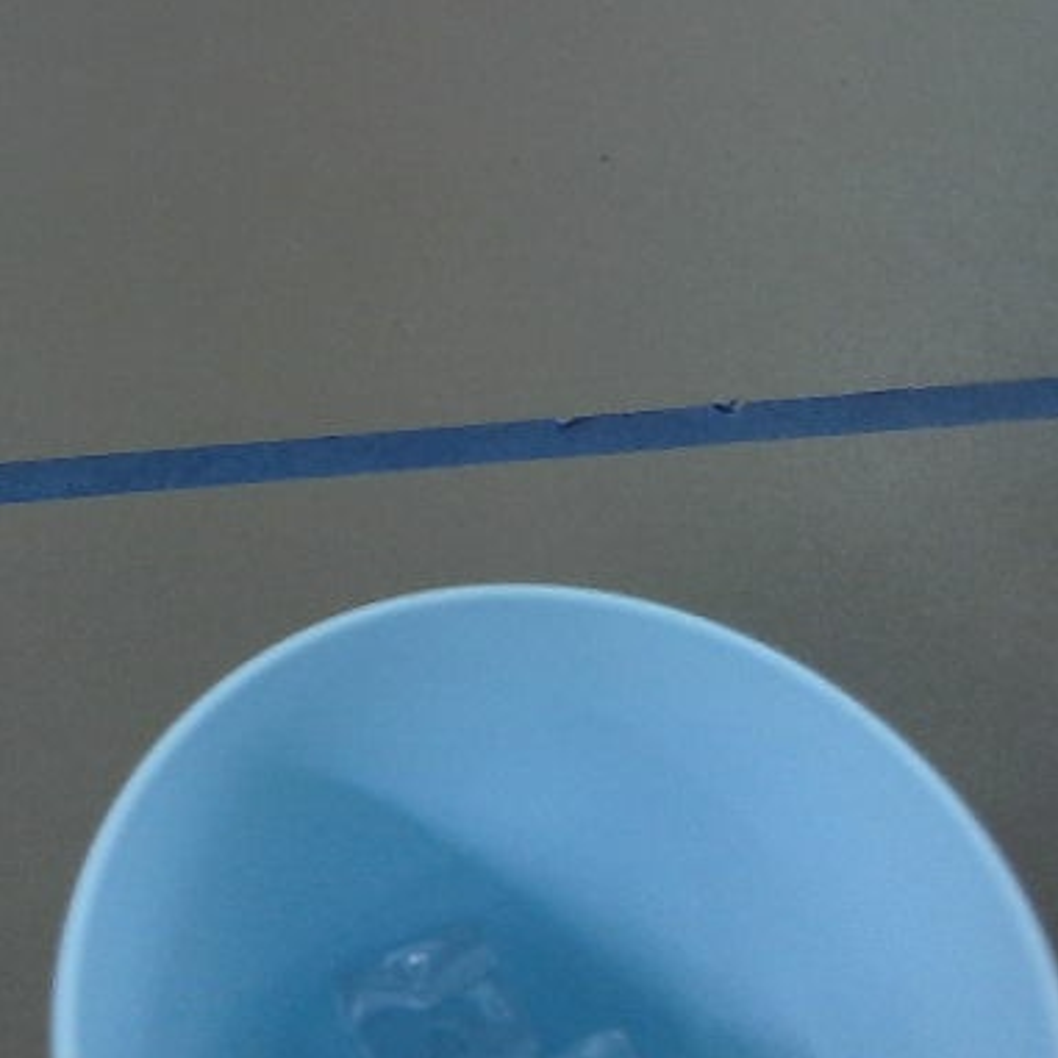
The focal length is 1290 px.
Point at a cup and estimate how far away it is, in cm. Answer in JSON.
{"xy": [562, 842], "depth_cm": 16.6}
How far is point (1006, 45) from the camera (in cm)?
33.1
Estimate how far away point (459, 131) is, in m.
0.31
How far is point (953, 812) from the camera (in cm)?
13.4
